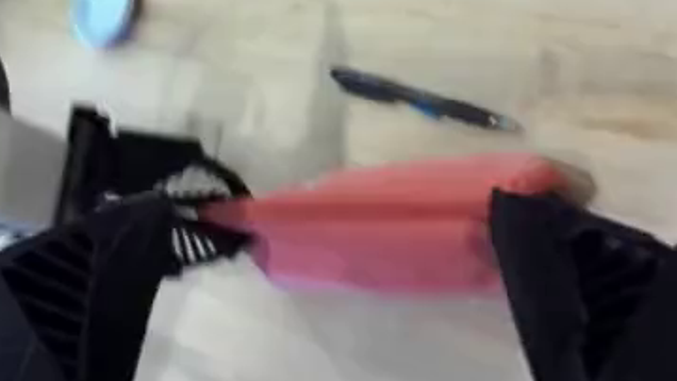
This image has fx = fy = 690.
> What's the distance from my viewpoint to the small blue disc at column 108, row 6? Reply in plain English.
The distance from the camera to the small blue disc at column 108, row 6 comes out to 64.1 cm.
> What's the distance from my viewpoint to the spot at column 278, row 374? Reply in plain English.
The distance from the camera to the spot at column 278, row 374 comes out to 50.5 cm.
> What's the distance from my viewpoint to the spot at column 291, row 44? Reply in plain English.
The distance from the camera to the spot at column 291, row 44 comes out to 53.1 cm.
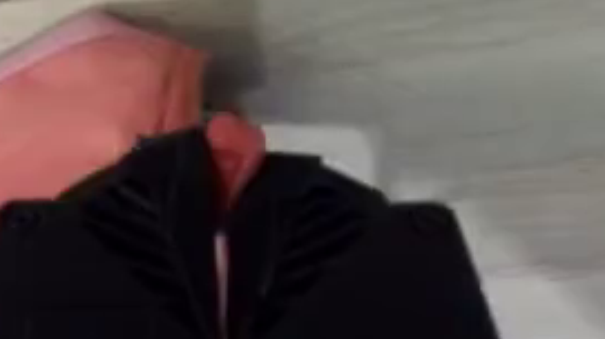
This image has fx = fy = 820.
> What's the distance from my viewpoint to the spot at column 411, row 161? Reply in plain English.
The distance from the camera to the spot at column 411, row 161 comes out to 28.4 cm.
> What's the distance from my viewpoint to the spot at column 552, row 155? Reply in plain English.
The distance from the camera to the spot at column 552, row 155 comes out to 28.0 cm.
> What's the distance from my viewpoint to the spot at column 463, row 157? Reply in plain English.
The distance from the camera to the spot at column 463, row 157 comes out to 28.2 cm.
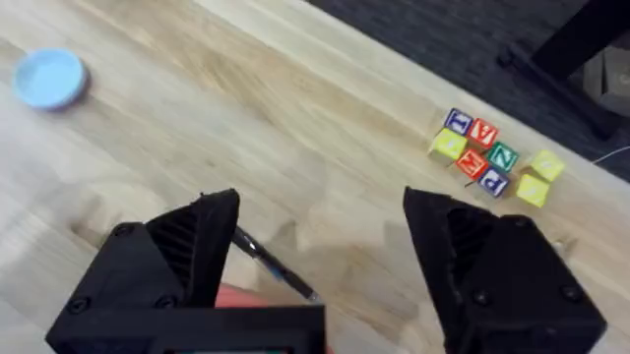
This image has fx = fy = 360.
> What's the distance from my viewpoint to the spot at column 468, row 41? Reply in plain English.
The distance from the camera to the spot at column 468, row 41 comes out to 153.3 cm.
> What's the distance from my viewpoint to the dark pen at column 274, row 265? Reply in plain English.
The distance from the camera to the dark pen at column 274, row 265 comes out to 39.2 cm.
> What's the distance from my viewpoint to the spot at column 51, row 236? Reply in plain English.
The distance from the camera to the spot at column 51, row 236 comes out to 39.6 cm.
